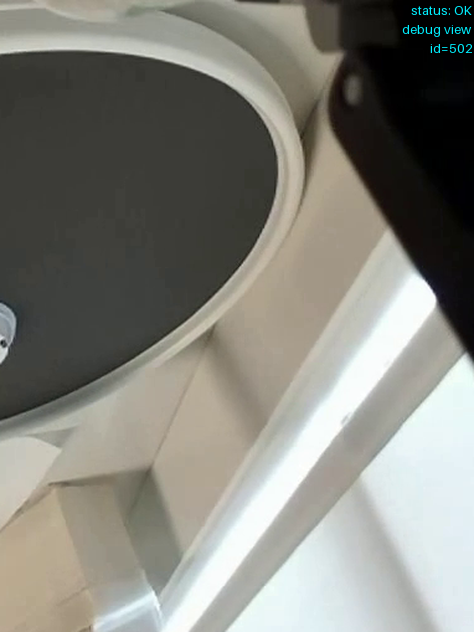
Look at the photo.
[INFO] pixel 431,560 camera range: 82 cm
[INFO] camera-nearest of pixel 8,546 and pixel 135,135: Pixel 135,135
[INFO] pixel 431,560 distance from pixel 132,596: 38 cm
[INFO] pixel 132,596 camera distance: 106 cm
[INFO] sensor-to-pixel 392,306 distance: 68 cm
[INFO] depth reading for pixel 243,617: 119 cm
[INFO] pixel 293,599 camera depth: 106 cm
